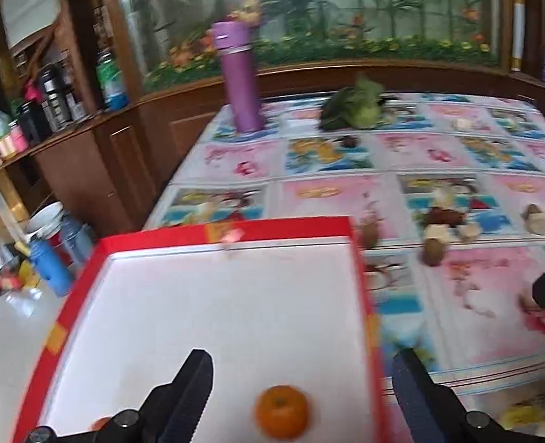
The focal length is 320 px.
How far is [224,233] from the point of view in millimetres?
297

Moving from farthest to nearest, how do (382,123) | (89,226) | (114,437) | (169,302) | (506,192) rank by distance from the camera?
1. (89,226)
2. (382,123)
3. (506,192)
4. (169,302)
5. (114,437)

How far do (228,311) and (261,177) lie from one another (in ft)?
0.78

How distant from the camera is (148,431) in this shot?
6.3 cm

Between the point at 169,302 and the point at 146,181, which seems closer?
the point at 169,302

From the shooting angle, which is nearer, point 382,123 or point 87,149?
point 382,123

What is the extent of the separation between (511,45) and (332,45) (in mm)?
904

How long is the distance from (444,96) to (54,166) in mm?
1663

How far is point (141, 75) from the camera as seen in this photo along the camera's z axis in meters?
1.35

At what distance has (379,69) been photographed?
4.107ft

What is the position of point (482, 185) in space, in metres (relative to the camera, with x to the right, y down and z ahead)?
(0.273, -0.059, 0.361)

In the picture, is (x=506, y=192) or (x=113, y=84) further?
(x=113, y=84)

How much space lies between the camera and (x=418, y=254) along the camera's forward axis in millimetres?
279

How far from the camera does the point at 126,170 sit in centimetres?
146.3

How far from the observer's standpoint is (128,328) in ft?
0.81

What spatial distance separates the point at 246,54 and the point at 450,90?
1183 millimetres

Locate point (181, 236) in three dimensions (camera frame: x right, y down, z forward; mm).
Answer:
(-90, 13, 311)

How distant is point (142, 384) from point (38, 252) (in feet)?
5.10

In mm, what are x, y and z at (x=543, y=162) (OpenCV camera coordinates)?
(454, -125, 402)

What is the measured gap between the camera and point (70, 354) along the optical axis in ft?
0.76

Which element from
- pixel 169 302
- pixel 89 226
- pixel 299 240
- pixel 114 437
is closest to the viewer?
pixel 114 437

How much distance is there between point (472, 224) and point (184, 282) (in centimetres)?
28.8

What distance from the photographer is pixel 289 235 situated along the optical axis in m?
0.30
